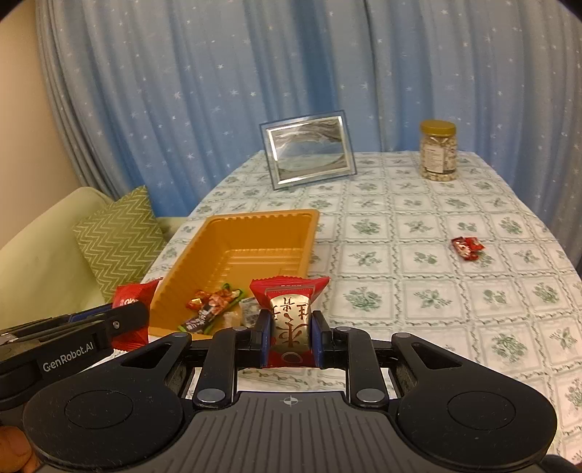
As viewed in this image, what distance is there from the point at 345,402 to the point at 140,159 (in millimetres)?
1339

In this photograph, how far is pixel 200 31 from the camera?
682 millimetres

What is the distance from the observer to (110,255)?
0.919 m

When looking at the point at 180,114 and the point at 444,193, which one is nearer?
the point at 444,193

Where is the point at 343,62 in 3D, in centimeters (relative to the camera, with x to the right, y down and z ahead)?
(15.9, -56.9, 66.1)

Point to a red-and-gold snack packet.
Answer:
(289,313)

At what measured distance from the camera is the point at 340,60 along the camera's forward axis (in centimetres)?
65.9

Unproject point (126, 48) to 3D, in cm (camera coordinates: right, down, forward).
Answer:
(-69.8, -86.7, 74.8)

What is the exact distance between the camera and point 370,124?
0.780 m

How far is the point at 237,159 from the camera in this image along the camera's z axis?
100.8 centimetres

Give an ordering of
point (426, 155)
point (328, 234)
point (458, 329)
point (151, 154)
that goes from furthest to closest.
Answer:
point (151, 154) > point (426, 155) > point (328, 234) > point (458, 329)

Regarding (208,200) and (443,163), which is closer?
(443,163)

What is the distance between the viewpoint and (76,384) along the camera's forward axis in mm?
49

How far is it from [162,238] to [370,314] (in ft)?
3.086

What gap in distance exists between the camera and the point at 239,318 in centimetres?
35.7

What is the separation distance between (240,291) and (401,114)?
0.781 meters

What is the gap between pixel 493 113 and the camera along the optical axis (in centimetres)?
67.3

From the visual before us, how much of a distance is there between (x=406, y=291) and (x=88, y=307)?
4.149ft

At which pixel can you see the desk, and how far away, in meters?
[418, 226], 0.469 meters
